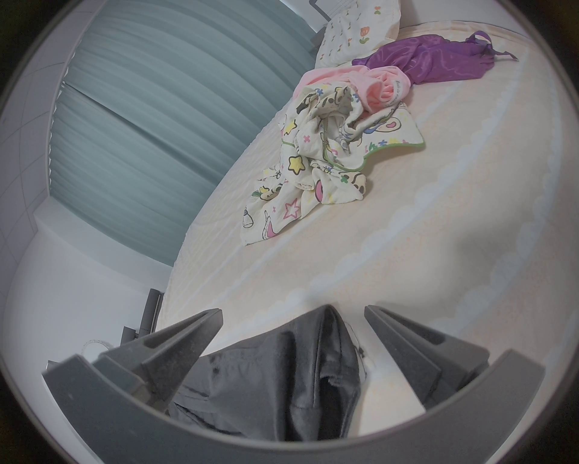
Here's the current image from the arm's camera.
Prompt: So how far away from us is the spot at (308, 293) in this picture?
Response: About 13.8cm.

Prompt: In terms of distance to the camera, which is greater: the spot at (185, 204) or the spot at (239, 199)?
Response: The spot at (185, 204).

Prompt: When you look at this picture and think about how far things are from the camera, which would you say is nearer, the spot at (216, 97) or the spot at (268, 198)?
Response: The spot at (268, 198).

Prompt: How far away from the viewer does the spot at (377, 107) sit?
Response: About 14.2cm.

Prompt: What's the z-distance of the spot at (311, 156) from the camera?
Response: About 16.5cm.

